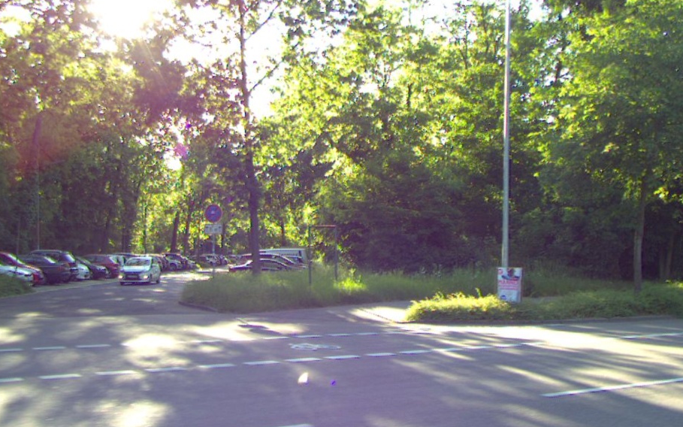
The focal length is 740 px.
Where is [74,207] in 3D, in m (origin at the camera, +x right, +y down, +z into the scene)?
(-24.17, -0.55, 64.53)

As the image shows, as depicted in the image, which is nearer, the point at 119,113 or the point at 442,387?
the point at 442,387

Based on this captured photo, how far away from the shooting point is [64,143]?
5538cm

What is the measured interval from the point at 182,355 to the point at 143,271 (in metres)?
29.7

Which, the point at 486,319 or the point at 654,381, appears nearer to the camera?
the point at 654,381

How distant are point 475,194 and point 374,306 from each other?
73.2 feet

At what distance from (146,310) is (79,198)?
50.1 meters

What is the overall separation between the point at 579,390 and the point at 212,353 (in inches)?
190

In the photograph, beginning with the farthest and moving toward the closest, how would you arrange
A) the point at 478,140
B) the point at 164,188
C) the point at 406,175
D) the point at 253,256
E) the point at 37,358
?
the point at 164,188
the point at 478,140
the point at 406,175
the point at 253,256
the point at 37,358

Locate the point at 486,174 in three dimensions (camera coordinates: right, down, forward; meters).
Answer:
(7.59, -1.94, 40.76)

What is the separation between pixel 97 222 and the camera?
68.8 m

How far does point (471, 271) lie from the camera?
92.9 ft

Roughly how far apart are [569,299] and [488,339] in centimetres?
782

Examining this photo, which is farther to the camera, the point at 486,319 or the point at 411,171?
the point at 411,171

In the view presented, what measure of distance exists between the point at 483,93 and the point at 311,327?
31241 millimetres

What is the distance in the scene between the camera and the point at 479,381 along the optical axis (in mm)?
8273

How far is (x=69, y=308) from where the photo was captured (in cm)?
1837

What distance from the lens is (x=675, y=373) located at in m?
9.41

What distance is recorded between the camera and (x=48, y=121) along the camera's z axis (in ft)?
147

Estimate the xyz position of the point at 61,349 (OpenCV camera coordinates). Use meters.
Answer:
(-4.06, 1.88, 10.26)

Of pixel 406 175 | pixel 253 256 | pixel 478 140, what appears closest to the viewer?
pixel 253 256

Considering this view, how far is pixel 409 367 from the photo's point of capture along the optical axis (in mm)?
9272

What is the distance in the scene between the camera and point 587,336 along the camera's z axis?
1339 cm
